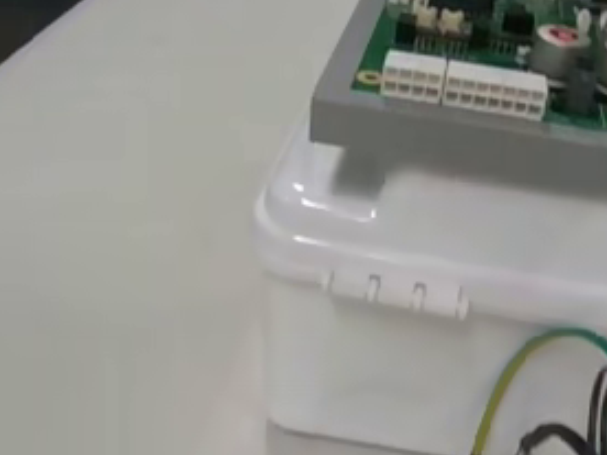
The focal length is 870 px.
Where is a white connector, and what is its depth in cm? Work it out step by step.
Position in the image: (462, 84)
Edges: (444, 81), (546, 98)
Size in pixels = √((546 − 444)² + (98 − 81)²) = 103 px
Real size ≈ 3.2 cm
Distance from the camera = focal length × real size / size in pixels = 870 × 3.2 / 103 = 27.0 cm
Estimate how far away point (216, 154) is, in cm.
52.7
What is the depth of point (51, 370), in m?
0.360
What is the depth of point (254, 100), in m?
0.593
